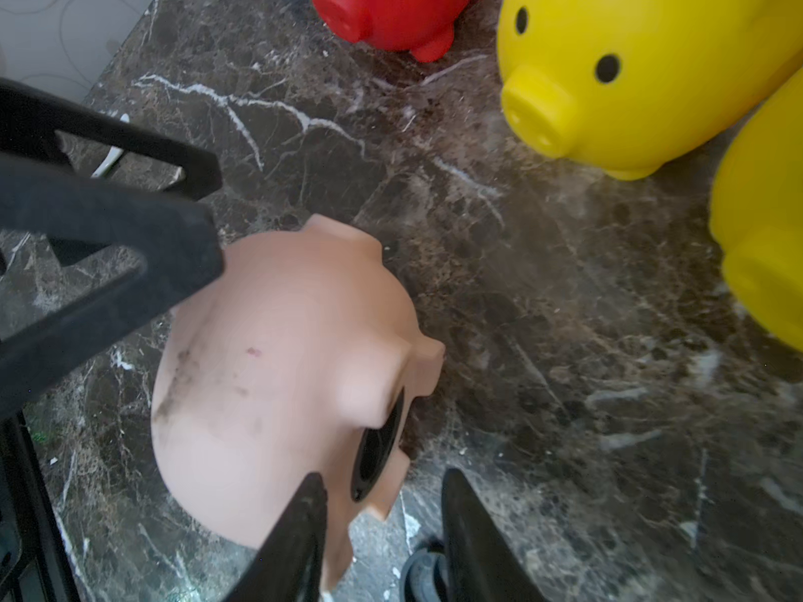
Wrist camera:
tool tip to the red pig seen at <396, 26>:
0.213 meters
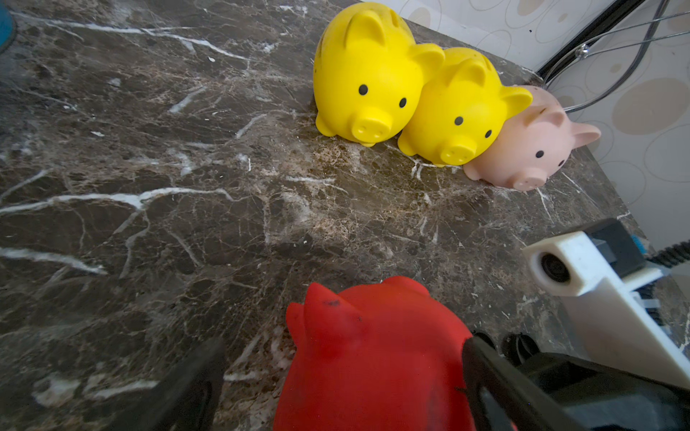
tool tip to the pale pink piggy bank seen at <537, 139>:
0.284 meters
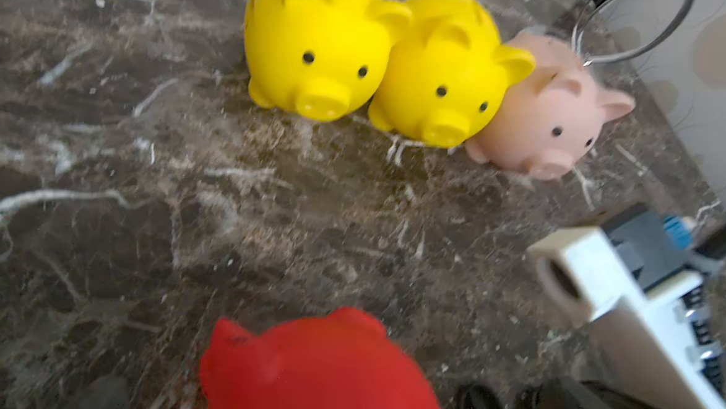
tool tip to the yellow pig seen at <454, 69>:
0.236 meters
